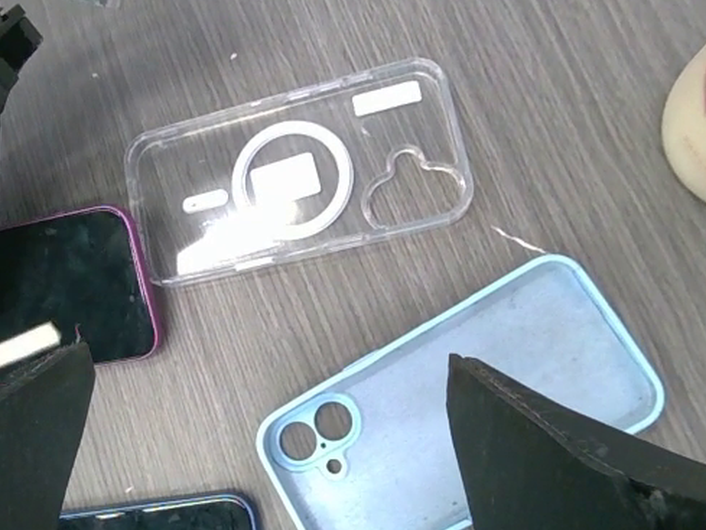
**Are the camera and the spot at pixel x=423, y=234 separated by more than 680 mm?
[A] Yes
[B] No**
[B]

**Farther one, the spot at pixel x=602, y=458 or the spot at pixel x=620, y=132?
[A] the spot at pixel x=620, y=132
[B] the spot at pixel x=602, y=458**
[A]

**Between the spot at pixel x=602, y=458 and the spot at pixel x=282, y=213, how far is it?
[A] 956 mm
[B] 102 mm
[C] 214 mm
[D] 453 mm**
[C]

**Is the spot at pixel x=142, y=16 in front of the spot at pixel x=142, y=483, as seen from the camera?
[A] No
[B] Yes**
[A]

